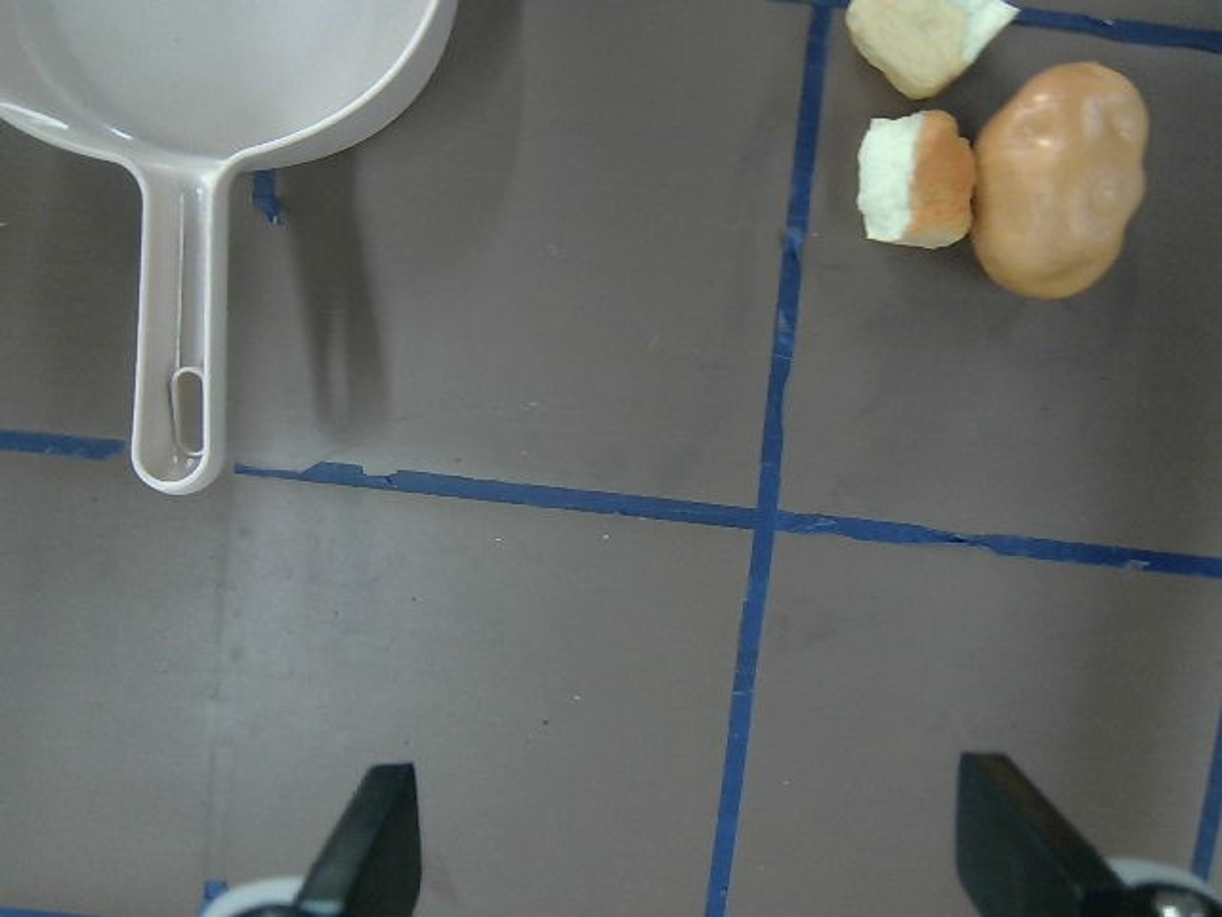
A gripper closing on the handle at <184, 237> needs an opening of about 0.030 m.
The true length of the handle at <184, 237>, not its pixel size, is 0.125 m.
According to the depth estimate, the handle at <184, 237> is 0.339 m from the camera.
